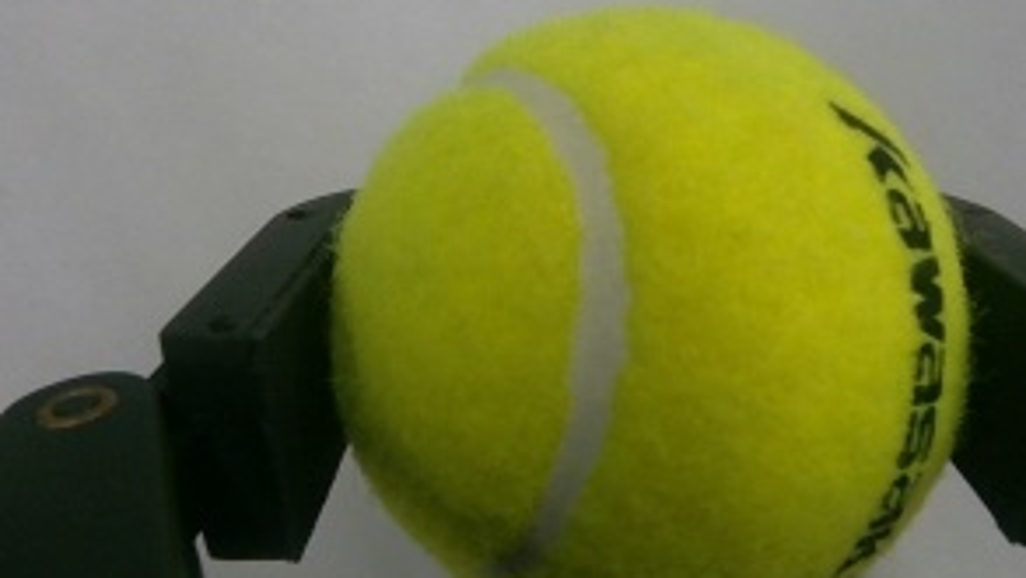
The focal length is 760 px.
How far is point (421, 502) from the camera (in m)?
0.074
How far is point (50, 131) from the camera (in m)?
0.159
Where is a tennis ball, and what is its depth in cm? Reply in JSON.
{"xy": [649, 299], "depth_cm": 6.3}
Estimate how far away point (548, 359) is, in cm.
6.5
